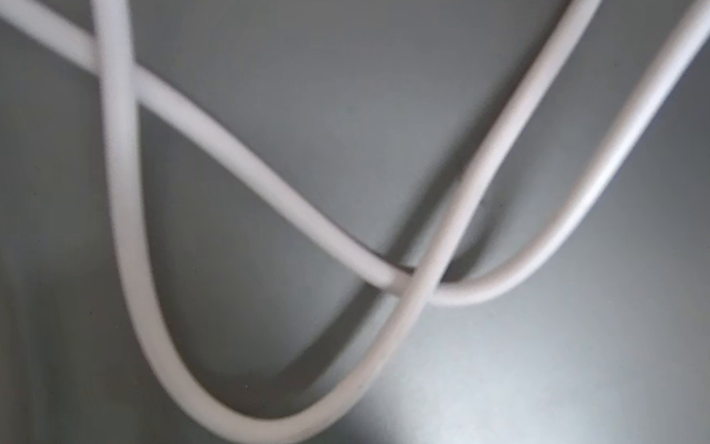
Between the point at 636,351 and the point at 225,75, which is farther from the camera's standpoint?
the point at 636,351

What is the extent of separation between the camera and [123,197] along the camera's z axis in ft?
0.251

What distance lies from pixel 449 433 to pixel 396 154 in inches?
1.95

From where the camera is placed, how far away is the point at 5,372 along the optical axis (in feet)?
0.259

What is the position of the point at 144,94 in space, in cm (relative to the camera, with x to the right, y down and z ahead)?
(-2.9, -1.6, 7.8)

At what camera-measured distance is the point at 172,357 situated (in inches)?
3.21

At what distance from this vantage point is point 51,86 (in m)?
0.079

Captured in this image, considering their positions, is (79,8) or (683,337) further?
(683,337)

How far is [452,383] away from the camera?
0.323ft

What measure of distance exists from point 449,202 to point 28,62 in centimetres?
6.6

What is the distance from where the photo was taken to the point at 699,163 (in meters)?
0.110

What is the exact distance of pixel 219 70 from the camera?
0.277ft

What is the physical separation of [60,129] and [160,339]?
31 millimetres

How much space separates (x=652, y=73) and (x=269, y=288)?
0.213 feet

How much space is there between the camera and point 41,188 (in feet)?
0.260

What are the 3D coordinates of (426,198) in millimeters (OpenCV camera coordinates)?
(12, -3, 94)

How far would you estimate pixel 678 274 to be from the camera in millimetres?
111

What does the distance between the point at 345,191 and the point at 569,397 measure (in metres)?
0.061

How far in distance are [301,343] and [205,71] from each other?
42 mm

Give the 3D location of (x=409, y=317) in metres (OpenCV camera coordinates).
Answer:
(0.009, 0.015, 0.087)
